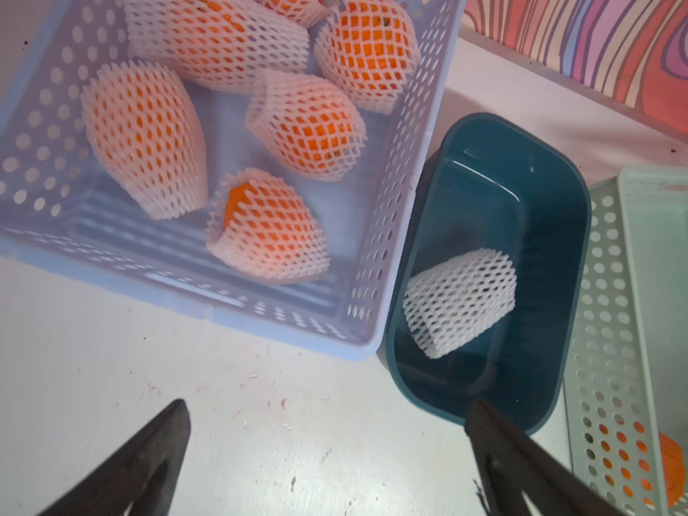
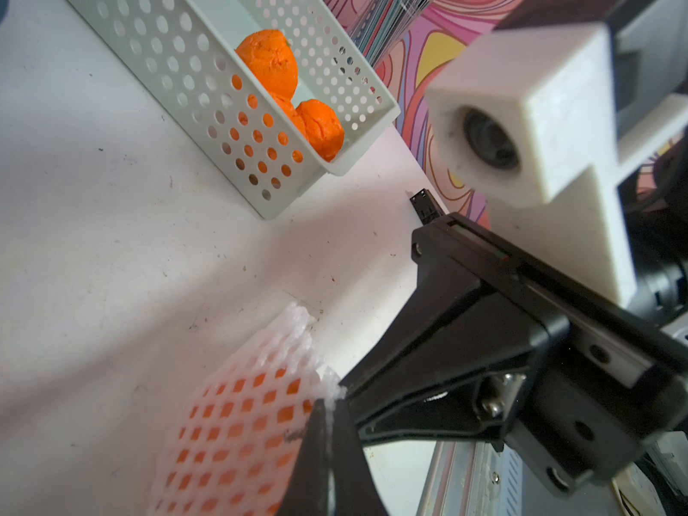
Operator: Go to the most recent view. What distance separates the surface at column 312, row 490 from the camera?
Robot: 0.061 metres.
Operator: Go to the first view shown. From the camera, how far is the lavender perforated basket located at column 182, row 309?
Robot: 0.164 metres.
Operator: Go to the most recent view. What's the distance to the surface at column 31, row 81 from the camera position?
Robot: 0.157 metres.
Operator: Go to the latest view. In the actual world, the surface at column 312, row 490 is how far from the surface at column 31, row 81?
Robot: 0.247 metres.
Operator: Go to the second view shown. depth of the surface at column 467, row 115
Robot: 0.074 metres.
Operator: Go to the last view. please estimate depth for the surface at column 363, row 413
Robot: 0.108 metres.
